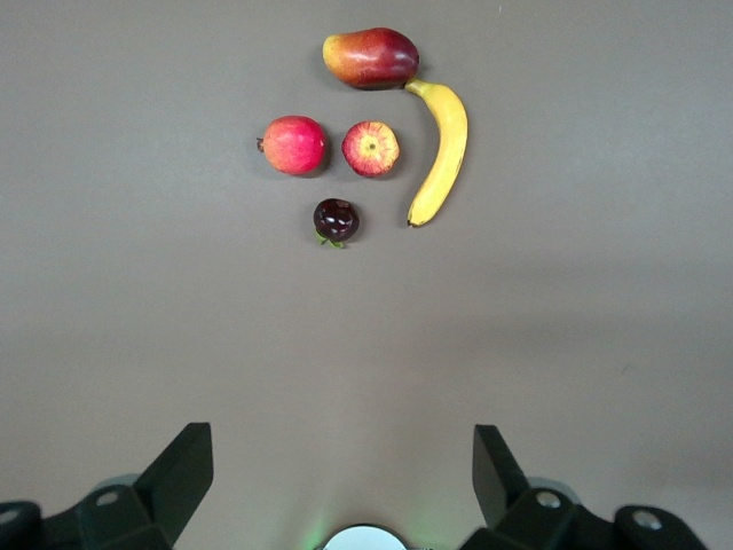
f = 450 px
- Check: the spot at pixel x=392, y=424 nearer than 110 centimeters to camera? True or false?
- True
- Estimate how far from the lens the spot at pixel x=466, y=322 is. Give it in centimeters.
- 64.5 centimeters or so.
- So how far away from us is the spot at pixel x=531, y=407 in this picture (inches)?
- Approximately 26.1 inches.
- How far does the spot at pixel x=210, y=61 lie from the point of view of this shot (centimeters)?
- Somewhere near 60.3 centimeters.
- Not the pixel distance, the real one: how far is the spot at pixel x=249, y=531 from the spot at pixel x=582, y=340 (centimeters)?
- Straight line: 61.2 centimeters.
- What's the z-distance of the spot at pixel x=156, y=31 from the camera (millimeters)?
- Estimated at 600 millimeters.
